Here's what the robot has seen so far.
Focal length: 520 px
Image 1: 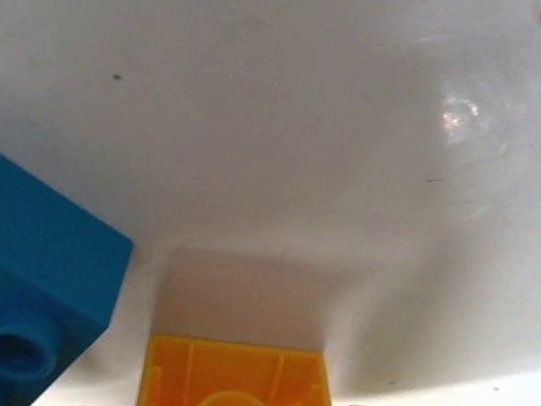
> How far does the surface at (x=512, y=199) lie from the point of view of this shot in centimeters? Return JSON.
{"answer_cm": 7.8}
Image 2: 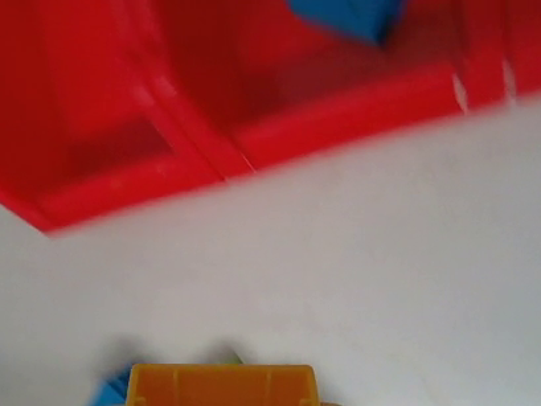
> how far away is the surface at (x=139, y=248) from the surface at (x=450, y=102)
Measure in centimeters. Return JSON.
{"answer_cm": 18.5}
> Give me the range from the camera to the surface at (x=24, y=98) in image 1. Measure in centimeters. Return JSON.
{"answer_cm": 6.7}
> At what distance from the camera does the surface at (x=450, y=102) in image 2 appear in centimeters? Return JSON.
{"answer_cm": 21.0}
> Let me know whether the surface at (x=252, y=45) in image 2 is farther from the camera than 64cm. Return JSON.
{"answer": false}
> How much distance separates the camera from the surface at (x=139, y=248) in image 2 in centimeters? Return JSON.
{"answer_cm": 30.4}
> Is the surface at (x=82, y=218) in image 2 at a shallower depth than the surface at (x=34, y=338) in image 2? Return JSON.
{"answer": true}
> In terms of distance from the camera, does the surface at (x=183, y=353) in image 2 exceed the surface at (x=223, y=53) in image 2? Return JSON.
{"answer": true}
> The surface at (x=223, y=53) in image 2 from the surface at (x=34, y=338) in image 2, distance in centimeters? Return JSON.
{"answer_cm": 23.3}
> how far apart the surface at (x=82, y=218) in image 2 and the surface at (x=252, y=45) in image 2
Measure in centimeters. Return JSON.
{"answer_cm": 12.9}
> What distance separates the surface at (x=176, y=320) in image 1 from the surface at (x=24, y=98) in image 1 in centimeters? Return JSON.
{"answer_cm": 4.3}
